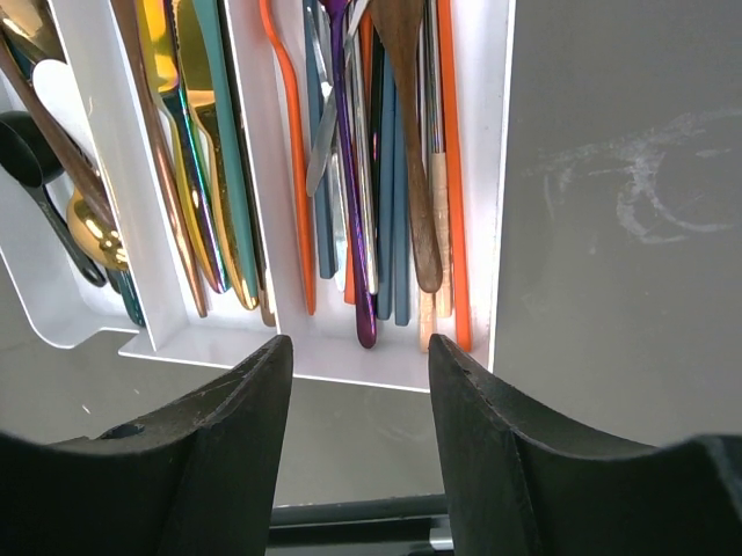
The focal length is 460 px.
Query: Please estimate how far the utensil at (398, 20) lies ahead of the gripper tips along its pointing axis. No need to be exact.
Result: 11cm
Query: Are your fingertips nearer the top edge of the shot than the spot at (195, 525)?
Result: yes
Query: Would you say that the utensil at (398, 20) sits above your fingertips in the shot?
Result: yes
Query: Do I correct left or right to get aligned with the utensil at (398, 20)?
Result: right
